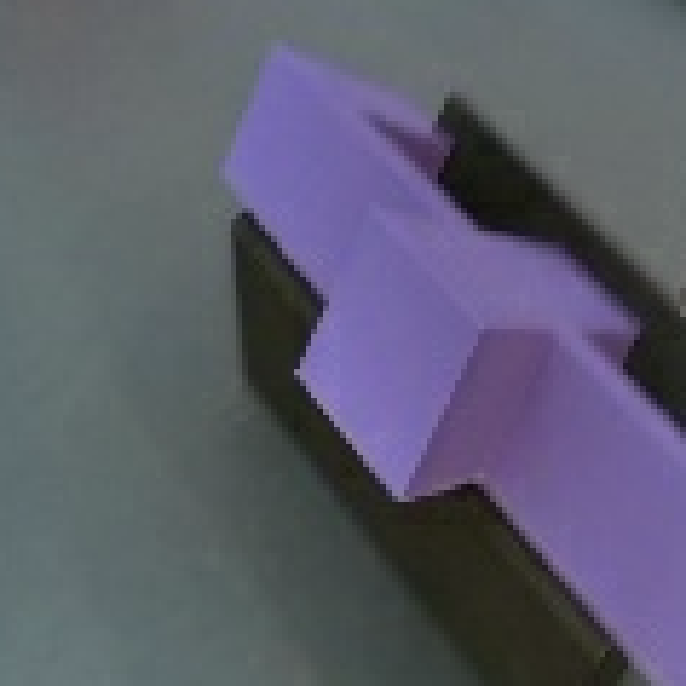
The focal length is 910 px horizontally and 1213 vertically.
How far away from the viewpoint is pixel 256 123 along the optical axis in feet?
0.763

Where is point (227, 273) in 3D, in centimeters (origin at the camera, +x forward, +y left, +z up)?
(29.1, 3.5, 1.7)

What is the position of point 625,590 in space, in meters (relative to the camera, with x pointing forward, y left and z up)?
(0.179, -0.057, -0.037)

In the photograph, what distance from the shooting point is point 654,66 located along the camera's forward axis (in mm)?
346

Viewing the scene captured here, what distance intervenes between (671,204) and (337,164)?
0.149 metres

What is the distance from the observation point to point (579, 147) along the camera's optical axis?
0.322 meters

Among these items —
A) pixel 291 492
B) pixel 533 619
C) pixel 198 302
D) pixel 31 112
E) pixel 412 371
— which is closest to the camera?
pixel 412 371

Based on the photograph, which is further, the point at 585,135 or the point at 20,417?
the point at 585,135

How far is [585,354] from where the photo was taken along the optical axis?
0.186m

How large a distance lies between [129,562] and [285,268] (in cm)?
7.1

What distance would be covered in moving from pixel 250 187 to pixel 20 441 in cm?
8.6

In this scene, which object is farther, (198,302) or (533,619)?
(198,302)

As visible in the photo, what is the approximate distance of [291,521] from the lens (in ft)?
0.820

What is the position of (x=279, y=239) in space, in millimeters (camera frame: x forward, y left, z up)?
(228, 15, 20)

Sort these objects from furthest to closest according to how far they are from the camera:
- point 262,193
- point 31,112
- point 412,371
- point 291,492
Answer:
point 31,112 → point 291,492 → point 262,193 → point 412,371

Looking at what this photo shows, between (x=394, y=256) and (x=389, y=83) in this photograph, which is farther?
(x=389, y=83)

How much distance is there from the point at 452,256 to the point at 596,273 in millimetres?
88

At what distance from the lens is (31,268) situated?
0.291m

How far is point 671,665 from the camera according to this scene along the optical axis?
174mm

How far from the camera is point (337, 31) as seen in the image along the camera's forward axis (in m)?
0.349

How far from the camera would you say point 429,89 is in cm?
33.5

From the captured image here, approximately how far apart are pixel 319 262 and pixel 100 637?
8.8cm

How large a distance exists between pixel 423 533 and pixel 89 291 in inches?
4.96
